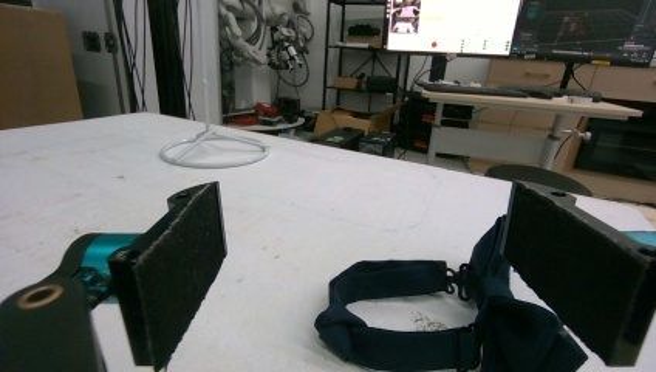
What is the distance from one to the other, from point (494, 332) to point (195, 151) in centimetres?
41.1

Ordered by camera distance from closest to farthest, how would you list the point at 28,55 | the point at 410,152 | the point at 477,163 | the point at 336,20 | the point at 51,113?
the point at 28,55 < the point at 51,113 < the point at 477,163 < the point at 410,152 < the point at 336,20

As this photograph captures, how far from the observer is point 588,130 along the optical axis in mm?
2146

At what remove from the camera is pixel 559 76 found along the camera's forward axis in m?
2.17

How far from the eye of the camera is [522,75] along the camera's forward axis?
226.9 cm

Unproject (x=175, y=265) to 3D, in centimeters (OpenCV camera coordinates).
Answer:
(-3.2, 1.7, 7.0)

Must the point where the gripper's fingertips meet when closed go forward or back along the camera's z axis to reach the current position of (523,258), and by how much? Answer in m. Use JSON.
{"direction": "back", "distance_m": 0.020}

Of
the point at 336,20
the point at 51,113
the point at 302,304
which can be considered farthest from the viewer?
the point at 336,20

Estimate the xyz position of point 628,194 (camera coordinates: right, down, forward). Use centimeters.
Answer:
(194.9, 5.9, 215.9)

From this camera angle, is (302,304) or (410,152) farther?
(410,152)

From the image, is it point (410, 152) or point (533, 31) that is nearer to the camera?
point (533, 31)

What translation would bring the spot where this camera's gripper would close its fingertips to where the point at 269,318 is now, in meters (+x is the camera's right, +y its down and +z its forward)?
(-0.040, 0.064, 0.066)

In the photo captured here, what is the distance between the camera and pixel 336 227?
27.6cm

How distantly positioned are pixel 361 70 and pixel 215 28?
167.0cm

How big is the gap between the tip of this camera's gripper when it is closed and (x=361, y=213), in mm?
193

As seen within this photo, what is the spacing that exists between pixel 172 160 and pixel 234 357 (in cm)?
30.4

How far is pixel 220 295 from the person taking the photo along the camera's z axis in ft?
0.63

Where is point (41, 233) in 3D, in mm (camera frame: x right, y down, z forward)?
(-209, 35, 243)

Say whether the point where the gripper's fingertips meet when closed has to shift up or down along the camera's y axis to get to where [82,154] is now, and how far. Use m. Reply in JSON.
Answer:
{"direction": "up", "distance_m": 0.045}

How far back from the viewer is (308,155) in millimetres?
460

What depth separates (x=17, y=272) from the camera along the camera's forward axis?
0.20 m

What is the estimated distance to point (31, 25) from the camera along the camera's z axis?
155.0cm

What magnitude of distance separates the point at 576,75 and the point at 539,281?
2.38 m

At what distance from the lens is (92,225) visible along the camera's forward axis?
0.26 meters

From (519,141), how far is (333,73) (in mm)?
2270

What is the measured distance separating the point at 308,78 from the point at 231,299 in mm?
3644

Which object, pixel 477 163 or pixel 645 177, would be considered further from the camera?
pixel 477 163
